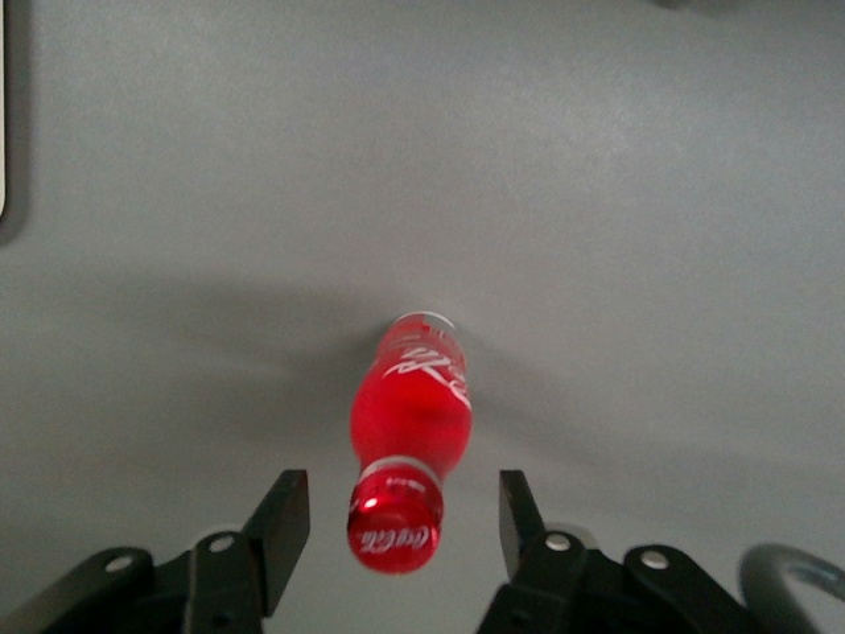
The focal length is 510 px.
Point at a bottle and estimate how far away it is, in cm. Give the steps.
Position in the image: (412, 412)
Opposite edges: (351, 441), (466, 444)
Apparent size = √((466 − 351)² + (444 − 441)²) = 115 px
True size ≈ 4.4 cm
Distance from the camera = focal length × true size ÷ apparent size = 510 × 4.4 ÷ 115 = 19.5 cm
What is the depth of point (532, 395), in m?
0.326
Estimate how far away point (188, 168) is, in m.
0.300
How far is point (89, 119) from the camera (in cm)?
29.6
